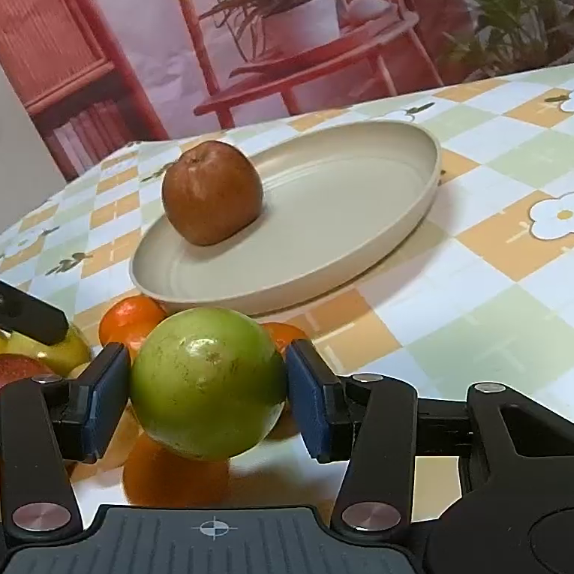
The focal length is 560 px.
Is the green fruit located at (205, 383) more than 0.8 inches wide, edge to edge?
Yes
